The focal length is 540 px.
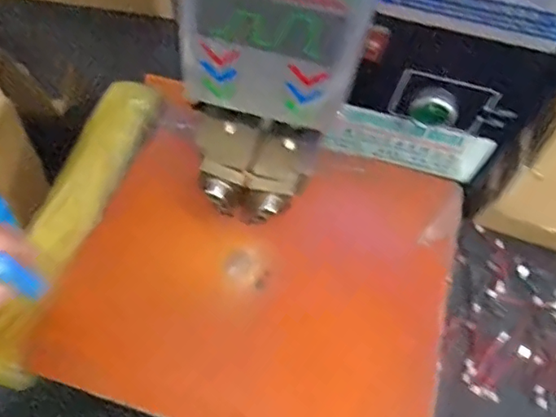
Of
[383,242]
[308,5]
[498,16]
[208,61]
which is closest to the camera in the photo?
[308,5]

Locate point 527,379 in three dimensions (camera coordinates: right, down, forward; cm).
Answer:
(19.0, 13.1, 42.8)

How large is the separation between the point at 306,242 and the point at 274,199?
0.09 m

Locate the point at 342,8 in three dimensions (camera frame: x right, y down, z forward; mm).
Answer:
(22, -67, 185)

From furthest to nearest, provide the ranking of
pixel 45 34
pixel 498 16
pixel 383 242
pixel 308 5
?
pixel 45 34, pixel 383 242, pixel 498 16, pixel 308 5

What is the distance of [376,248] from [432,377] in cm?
8.1

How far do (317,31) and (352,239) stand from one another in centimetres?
17.1

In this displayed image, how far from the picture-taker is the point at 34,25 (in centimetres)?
61.0

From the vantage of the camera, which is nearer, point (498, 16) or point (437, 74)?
point (498, 16)

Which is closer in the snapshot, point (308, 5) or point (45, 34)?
point (308, 5)

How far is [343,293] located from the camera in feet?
1.09

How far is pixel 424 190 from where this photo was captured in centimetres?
36.3

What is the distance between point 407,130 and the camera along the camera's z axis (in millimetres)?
407

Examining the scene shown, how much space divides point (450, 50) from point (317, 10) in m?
0.19

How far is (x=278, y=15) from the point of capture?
194mm

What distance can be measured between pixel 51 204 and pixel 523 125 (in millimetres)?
315

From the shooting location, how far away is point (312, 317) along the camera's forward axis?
33.0 centimetres

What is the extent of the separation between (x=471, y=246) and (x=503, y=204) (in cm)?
4.3

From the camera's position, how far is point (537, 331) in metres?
0.45

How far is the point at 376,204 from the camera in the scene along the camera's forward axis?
1.150 ft

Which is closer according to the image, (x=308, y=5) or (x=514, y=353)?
(x=308, y=5)

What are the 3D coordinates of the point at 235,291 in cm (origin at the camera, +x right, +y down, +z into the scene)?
(-2.6, 5.1, 33.0)

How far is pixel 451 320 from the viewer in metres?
0.44
